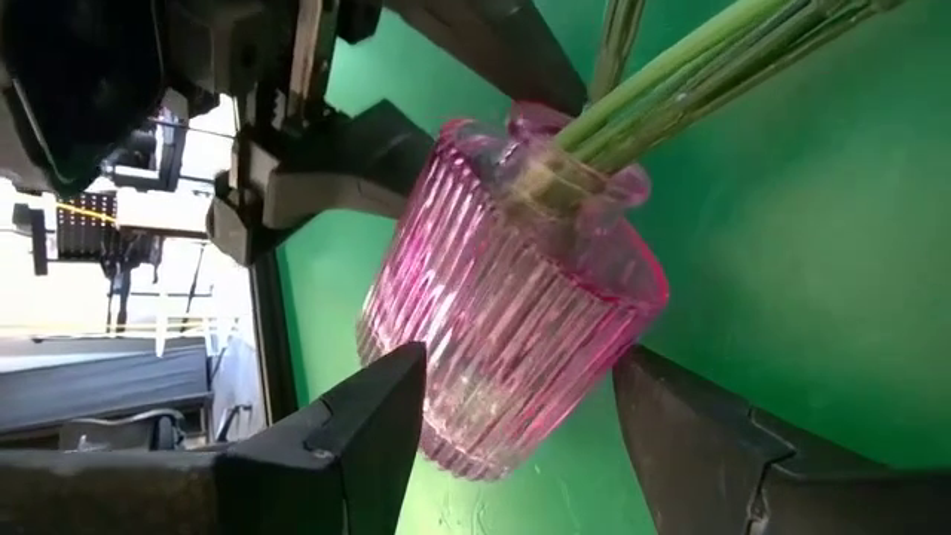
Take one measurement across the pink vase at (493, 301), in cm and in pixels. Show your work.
Physical size ~ 5.4 cm
Endpoints: (395, 236), (603, 374)
Apparent size = sqrt((603 - 395)**2 + (374 - 236)**2) = 250 px
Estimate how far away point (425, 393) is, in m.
0.103
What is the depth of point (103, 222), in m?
1.868
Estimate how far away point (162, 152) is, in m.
1.779
